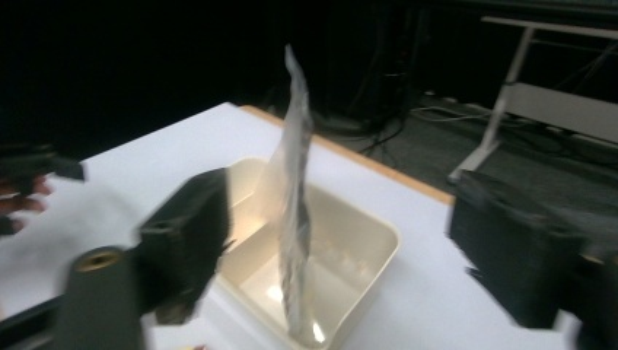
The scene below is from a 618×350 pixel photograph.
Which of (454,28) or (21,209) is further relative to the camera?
(454,28)

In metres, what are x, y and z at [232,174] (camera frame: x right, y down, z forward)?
(-0.099, 0.000, 0.414)

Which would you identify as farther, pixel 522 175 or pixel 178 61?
pixel 522 175

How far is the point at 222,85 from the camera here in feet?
4.91

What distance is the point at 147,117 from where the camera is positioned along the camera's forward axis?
1246 mm

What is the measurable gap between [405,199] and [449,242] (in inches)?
3.69

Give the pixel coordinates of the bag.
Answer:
[296, 219]

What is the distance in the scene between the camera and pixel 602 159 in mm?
1601

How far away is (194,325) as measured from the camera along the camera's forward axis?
339 mm

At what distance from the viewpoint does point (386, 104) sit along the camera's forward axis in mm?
1830

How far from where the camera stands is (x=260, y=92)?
170.8cm

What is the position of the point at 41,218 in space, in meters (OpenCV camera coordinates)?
(-0.398, 0.065, 0.469)

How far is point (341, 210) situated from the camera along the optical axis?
364 mm

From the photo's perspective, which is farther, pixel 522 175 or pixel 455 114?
pixel 455 114

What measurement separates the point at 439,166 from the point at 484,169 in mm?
219

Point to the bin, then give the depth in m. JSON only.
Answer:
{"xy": [365, 241], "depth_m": 0.362}

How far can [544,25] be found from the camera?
2.974ft

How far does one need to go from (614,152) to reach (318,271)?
6.665 ft

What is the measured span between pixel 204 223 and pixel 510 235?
0.07 meters
